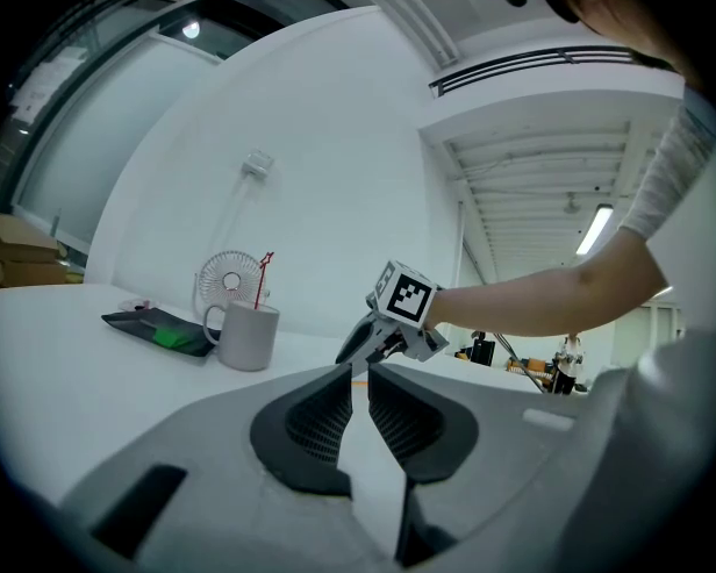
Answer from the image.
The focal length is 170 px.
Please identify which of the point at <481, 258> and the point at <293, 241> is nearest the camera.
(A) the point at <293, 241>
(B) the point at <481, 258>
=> (A) the point at <293, 241>
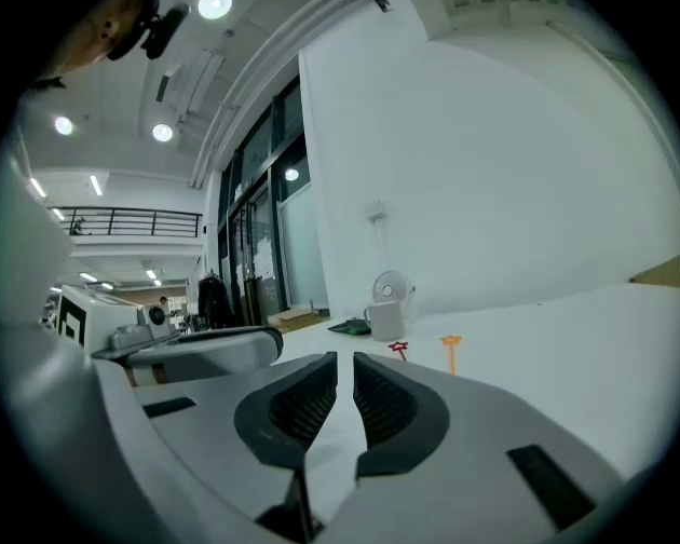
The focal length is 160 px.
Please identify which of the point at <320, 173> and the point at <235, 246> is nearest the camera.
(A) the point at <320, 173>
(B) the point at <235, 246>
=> (A) the point at <320, 173>
